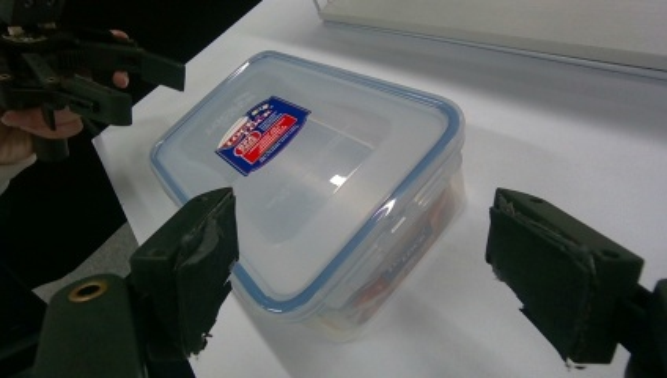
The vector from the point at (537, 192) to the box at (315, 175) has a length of 0.126 m.
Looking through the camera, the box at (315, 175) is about 0.158 m away.
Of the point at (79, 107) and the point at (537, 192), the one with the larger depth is the point at (79, 107).
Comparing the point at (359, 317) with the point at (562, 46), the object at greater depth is the point at (562, 46).
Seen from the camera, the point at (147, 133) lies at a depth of 0.414 m.
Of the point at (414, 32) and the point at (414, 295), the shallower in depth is the point at (414, 295).
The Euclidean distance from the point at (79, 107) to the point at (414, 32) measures 0.274 m.
